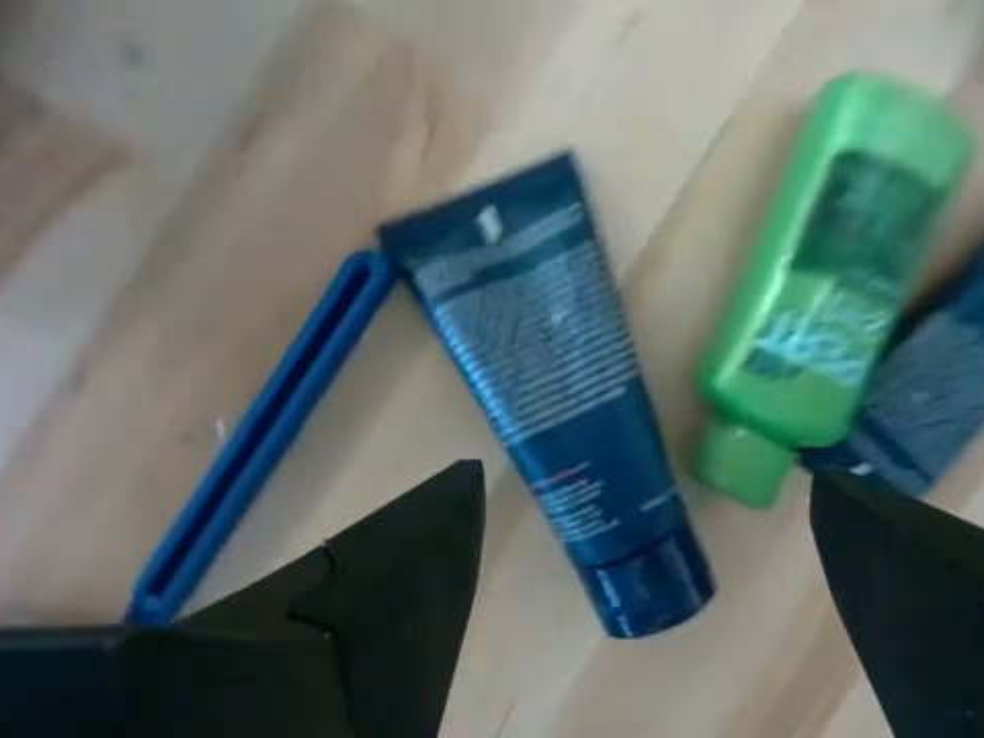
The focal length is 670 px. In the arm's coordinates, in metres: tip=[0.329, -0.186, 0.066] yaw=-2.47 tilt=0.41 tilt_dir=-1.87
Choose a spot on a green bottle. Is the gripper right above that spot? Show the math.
Green bottle: pixel (829, 308)
Where the gripper would land: (591, 452)
Gap right in the picture: about 0.053 m
Gap up in the picture: about 0.030 m
Picture right, in the arm's axes = (cos(yaw), sin(yaw)) = (cos(-2.47), sin(-2.47)) = (-0.783, -0.622)
Picture up, in the arm's axes = (-sin(yaw), cos(yaw)) = (0.622, -0.783)
Move = gap right * picture right + gap up * picture up = 0.053 * (-0.783, -0.622) + 0.030 * (0.622, -0.783) = (-0.023, -0.056) m
New position = tip + move = (0.329, -0.186) + (-0.023, -0.056) = (0.306, -0.242) m
Length of the move = sqrt((-0.023)^2 + (-0.056)^2) = 0.061 m
Lined up (within 0.02 m)? 0.061 >= 0.02, so no
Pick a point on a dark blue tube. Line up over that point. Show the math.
Dark blue tube: pixel (552, 390)
Where the gripper would land: (591, 452)
Gap right in the picture: about -0.006 m
Gap up in the picture: about 0.013 m
Picture right, in the arm's axes = (cos(yaw), sin(yaw)) = (cos(-2.47), sin(-2.47)) = (-0.783, -0.622)
Picture up, in the arm's axes = (-sin(yaw), cos(yaw)) = (0.622, -0.783)
Move = gap right * picture right + gap up * picture up = -0.006 * (-0.783, -0.622) + 0.013 * (0.622, -0.783) = (0.013, -0.006) m
New position = tip + move = (0.329, -0.186) + (0.013, -0.006) = (0.342, -0.192) m
Length of the move = sqrt(0.013^2 + (-0.006)^2) = 0.014 m
Already lined up (within 0.02 m)? 0.014 < 0.02, so yes
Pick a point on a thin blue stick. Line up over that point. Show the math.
Thin blue stick: pixel (265, 443)
Where the gripper would land: (591, 452)
Gap right in the picture: about -0.064 m
Gap up in the picture: about 0.002 m
Picture right, in the arm's axes = (cos(yaw), sin(yaw)) = (cos(-2.47), sin(-2.47)) = (-0.783, -0.622)
Picture up, in the arm's axes = (-sin(yaw), cos(yaw)) = (0.622, -0.783)
Move = gap right * picture right + gap up * picture up = -0.064 * (-0.783, -0.622) + 0.002 * (0.622, -0.783) = (0.051, 0.038) m
New position = tip + move = (0.329, -0.186) + (0.051, 0.038) = (0.380, -0.148) m
Length of the move = sqrt(0.051^2 + 0.038^2) = 0.064 m
Already lined up (within 0.02 m)? 0.064 >= 0.02, so no
